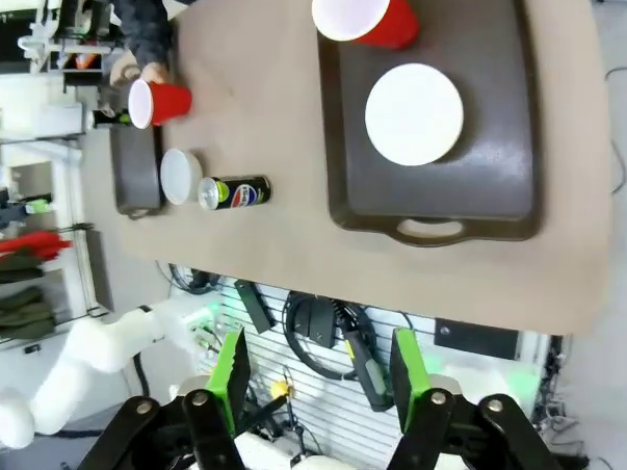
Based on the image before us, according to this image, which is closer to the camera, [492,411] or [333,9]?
[492,411]

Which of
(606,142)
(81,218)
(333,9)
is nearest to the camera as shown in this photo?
(606,142)

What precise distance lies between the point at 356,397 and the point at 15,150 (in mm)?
4348

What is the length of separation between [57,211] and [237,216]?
4.175 metres

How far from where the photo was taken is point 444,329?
609mm

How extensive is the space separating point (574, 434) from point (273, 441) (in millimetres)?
1182

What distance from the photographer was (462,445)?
0.090 meters

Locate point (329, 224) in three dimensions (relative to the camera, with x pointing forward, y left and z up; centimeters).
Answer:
(56.5, -2.3, 1.6)

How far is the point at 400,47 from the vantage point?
43.2 centimetres

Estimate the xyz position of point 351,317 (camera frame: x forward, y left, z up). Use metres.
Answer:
(0.736, -0.077, -0.164)

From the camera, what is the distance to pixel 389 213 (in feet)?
1.637

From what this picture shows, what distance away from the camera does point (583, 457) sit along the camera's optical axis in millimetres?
1064

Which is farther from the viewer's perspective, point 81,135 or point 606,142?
point 81,135

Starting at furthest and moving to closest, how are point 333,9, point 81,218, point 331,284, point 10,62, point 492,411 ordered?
1. point 81,218
2. point 10,62
3. point 331,284
4. point 333,9
5. point 492,411

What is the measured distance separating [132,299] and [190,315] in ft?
9.355

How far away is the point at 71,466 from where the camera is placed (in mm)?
3699

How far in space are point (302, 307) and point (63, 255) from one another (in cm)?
418.4

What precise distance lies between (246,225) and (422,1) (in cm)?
47.4

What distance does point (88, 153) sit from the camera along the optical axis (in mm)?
3661

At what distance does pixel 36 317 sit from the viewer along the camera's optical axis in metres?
3.291

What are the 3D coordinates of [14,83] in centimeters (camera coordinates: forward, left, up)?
(300.0, 332.2, 170.4)

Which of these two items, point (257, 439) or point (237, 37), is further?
point (257, 439)

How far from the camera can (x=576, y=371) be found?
110.0cm
